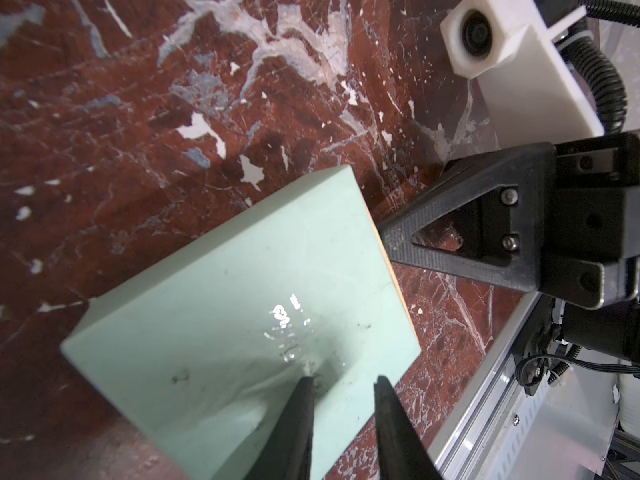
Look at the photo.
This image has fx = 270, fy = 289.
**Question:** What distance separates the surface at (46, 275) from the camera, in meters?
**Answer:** The surface at (46, 275) sits about 0.089 meters away.

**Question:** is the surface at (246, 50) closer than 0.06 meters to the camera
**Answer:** no

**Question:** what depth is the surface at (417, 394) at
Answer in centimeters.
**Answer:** Its depth is about 18.5 centimeters.

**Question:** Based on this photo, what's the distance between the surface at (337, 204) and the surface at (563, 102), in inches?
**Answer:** I get 4.6 inches.

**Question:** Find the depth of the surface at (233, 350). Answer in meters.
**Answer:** Maybe 0.084 meters.

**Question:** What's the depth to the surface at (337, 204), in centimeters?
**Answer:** Approximately 9.8 centimeters.

